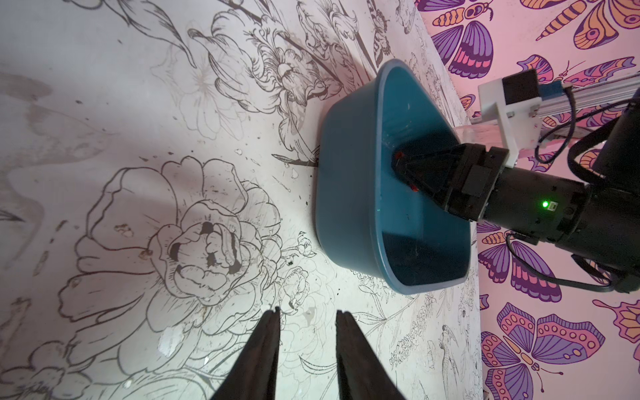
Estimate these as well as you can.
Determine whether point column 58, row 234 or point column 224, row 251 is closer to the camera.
Point column 58, row 234.

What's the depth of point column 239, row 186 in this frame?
0.145 meters.

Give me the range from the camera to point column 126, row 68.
0.109 meters.

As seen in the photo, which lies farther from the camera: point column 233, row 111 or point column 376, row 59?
Point column 376, row 59.

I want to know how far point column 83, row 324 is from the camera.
0.093 meters.

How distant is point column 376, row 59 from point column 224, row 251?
0.286 meters.

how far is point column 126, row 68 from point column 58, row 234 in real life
0.076 meters.

